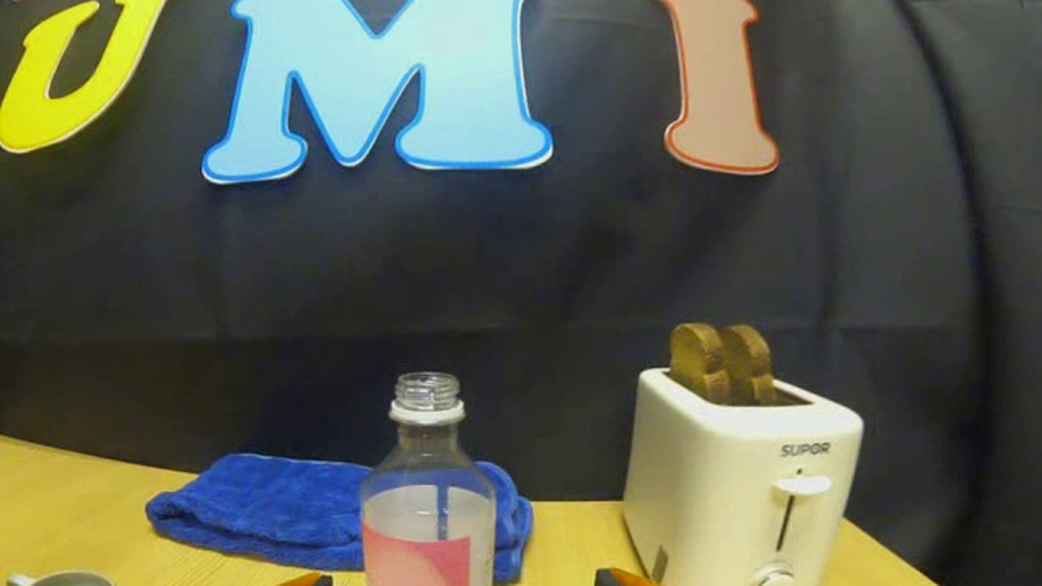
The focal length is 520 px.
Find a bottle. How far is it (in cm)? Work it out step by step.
Pixel: (427, 495)
Endpoints: (363, 536), (494, 536)
Span in the image = 494 − 363 = 131 px
True span ≈ 5.2 cm
Depth = focal length × true span / span in the image = 520 × 5.2 / 131 = 20.6 cm
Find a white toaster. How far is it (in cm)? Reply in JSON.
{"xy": [738, 471], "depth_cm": 25.6}
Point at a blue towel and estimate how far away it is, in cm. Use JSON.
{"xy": [267, 507], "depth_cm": 40.1}
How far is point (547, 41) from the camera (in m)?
0.44
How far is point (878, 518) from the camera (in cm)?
50.0
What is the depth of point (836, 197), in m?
0.46
